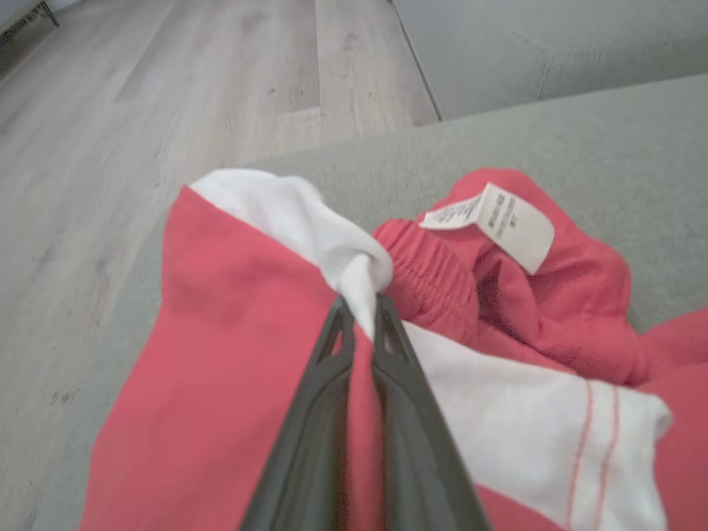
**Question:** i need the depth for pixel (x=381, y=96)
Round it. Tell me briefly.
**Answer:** The estimated depth of pixel (x=381, y=96) from the camera is 40 inches.

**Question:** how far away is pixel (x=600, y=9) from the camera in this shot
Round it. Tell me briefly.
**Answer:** Looking through the camera, pixel (x=600, y=9) is about 16 inches away.

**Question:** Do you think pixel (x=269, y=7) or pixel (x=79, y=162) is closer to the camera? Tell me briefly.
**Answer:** Comparing how far pixel (x=269, y=7) and pixel (x=79, y=162) are from the camera, the nearer is pixel (x=79, y=162).

